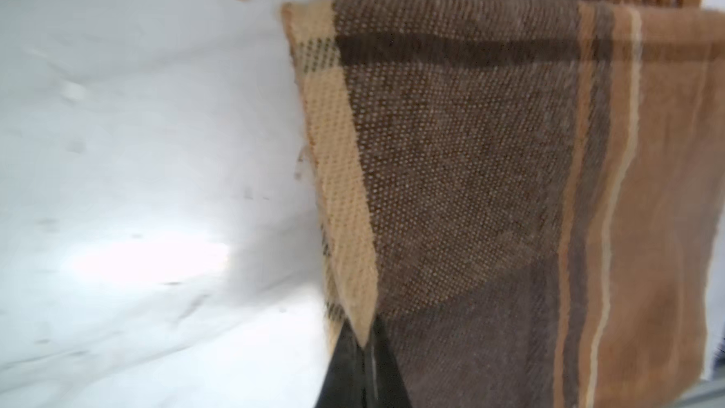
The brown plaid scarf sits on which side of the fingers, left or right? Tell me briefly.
right
